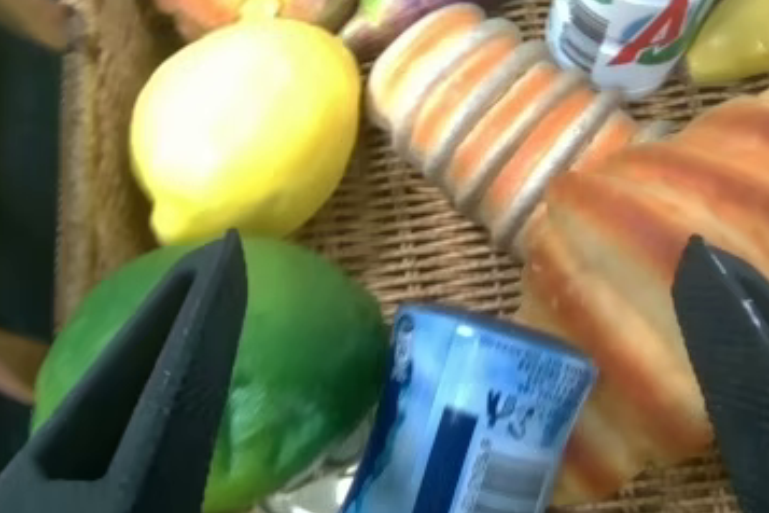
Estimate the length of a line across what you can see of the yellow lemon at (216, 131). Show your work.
Real size ≈ 7.2 cm
Edge pixels: (130, 138), (358, 120)
Apparent size = √((358 − 130)² + (138 − 120)²) = 229 px
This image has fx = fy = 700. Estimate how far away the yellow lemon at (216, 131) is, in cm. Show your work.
Depth = focal length × real size ÷ apparent size = 700 × 7.2 ÷ 229 = 22.0 cm
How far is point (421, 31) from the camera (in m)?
0.234
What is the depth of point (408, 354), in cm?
15.4
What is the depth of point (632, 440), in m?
0.182
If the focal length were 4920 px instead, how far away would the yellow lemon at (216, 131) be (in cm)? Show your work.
Depth = focal length × real size ÷ apparent size = 4920 × 7.2 ÷ 229 = 154.7 cm
